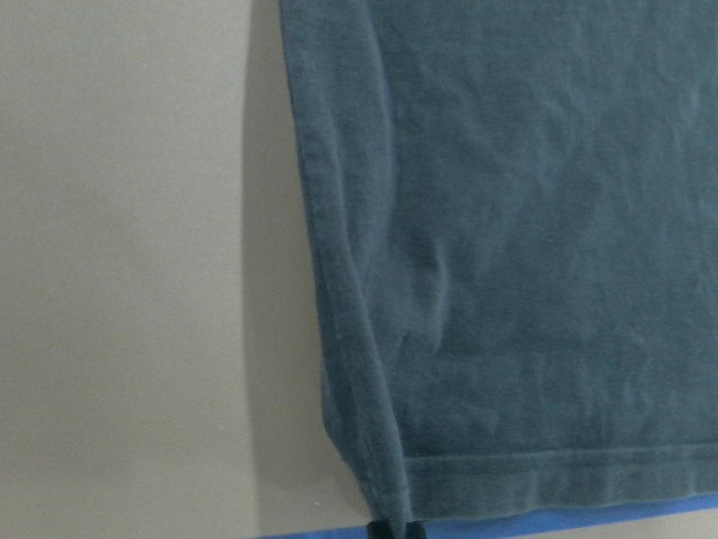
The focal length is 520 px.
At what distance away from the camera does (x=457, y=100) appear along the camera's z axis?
8.40 inches

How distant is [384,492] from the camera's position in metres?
0.16

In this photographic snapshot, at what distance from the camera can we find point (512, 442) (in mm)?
200

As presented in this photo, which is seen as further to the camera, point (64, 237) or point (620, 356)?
point (620, 356)

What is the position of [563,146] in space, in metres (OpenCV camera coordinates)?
(0.089, -0.055, 0.227)

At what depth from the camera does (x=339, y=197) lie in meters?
0.18

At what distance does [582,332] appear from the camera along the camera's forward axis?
0.715 feet

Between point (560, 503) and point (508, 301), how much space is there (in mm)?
81

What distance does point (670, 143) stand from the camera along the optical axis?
0.809 ft

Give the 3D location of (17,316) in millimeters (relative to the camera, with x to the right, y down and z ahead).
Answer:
(-103, 13, 157)

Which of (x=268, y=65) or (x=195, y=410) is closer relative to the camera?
(x=195, y=410)

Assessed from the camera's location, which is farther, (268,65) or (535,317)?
(535,317)

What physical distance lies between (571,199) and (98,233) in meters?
0.18

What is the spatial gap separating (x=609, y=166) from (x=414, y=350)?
126mm

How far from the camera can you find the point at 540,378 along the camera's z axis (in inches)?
8.21

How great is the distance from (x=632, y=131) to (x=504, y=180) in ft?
0.25

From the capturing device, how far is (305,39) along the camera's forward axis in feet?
0.64
